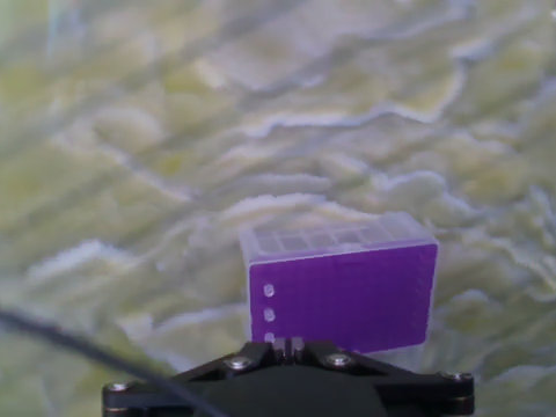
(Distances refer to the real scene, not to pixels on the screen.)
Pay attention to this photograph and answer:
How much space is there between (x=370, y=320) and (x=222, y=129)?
0.500 ft

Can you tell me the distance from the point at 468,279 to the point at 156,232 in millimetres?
237

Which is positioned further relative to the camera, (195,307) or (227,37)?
(195,307)

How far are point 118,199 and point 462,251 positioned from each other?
246mm

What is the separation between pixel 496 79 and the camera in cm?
32.9

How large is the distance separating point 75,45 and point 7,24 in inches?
1.23

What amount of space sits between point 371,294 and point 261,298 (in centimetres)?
7.1

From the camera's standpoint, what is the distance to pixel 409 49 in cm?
30.8

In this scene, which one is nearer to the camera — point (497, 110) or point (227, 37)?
point (227, 37)

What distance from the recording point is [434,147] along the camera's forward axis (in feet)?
1.12

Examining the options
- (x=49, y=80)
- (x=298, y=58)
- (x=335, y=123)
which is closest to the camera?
(x=49, y=80)

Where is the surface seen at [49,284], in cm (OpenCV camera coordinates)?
(-13.9, 4.6, 32.7)

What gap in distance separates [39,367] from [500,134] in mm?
342

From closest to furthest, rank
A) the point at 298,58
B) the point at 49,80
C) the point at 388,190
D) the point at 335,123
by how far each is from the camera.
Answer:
1. the point at 49,80
2. the point at 298,58
3. the point at 335,123
4. the point at 388,190

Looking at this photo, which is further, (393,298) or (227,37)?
(393,298)

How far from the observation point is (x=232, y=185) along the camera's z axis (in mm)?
324

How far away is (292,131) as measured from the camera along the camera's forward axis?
31.6 cm

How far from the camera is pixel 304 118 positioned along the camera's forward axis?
31.4cm

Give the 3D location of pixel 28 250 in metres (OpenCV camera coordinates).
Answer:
(-0.146, 0.025, 0.315)

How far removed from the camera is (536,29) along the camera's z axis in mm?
319

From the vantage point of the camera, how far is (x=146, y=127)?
297 millimetres

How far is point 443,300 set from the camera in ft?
1.32

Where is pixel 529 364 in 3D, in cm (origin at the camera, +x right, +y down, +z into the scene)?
(22.2, 13.7, 45.6)
